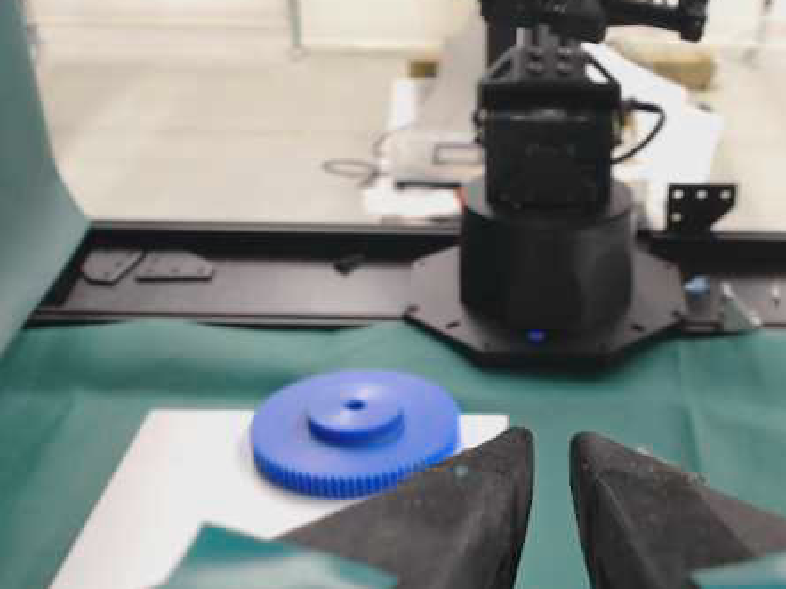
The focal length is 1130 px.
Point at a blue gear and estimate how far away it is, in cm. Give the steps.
Location: (347, 433)
Edges: (251, 434), (457, 434)
Size in pixels = 457 - 251 = 206 px
Physical size ≈ 11.5 cm
Distance from the camera = focal length · physical size / size in pixels = 1130 · 11.5 / 206 = 63.1 cm
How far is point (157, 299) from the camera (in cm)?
83.1
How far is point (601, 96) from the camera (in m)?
0.708
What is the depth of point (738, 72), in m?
3.767
